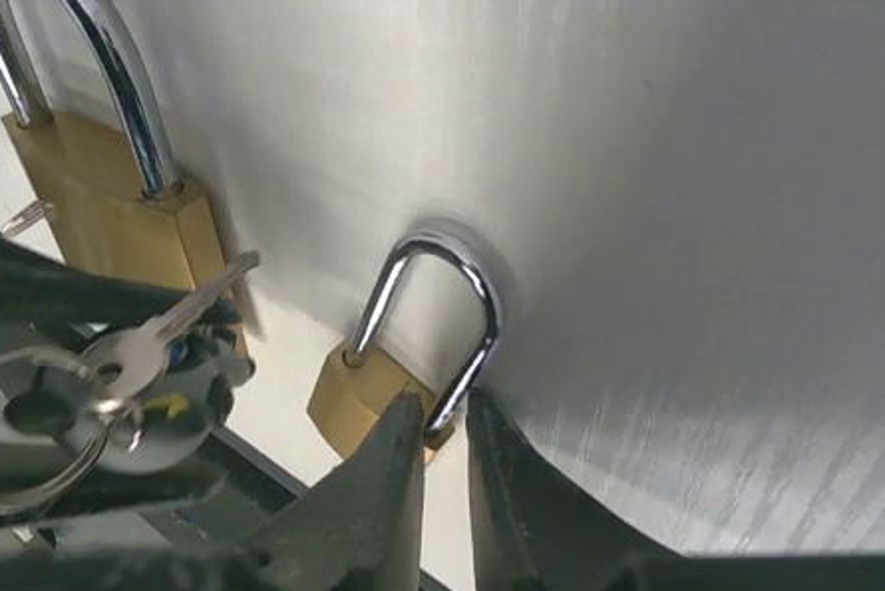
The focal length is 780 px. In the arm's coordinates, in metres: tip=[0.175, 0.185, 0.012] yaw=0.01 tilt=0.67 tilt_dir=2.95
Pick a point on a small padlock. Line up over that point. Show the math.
Small padlock: pixel (354, 387)
Spot straight below the gripper: (445, 403)
Gap right in the image ≈ -0.018 m
Gap up in the image ≈ -0.003 m
Image right, in the arm's axes = (cos(yaw), sin(yaw)) = (cos(0.01), sin(0.01)) = (1.000, 0.010)
Image up, in the arm's axes = (-sin(yaw), cos(yaw)) = (-0.010, 1.000)
Move = gap right × image right + gap up × image up = -0.018 × (1.000, 0.010) + (-0.003) × (-0.010, 1.000) = (-0.018, -0.003) m
Goal = tip + move = (0.175, 0.185) + (-0.018, -0.003) = (0.157, 0.182) m
Distance to move = √((-0.018)² + (-0.003)²) = 0.018 m
Lined up before the move (within 0.02 m)? 0.018 < 0.02, so yes
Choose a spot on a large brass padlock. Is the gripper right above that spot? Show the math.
Large brass padlock: pixel (112, 194)
Spot straight below the gripper: (445, 403)
Gap right in the image ≈ -0.082 m
Gap up in the image ≈ 0.020 m
Image right, in the arm's axes = (cos(yaw), sin(yaw)) = (cos(0.01), sin(0.01)) = (1.000, 0.010)
Image up, in the arm's axes = (-sin(yaw), cos(yaw)) = (-0.010, 1.000)
Move = gap right × image right + gap up × image up = -0.082 × (1.000, 0.010) + 0.020 × (-0.010, 1.000) = (-0.082, 0.019) m
Goal = tip + move = (0.175, 0.185) + (-0.082, 0.019) = (0.093, 0.204) m
Distance to move = √((-0.082)² + 0.019²) = 0.084 m
Lined up (within 0.02 m)? 0.084 ≥ 0.02, so no
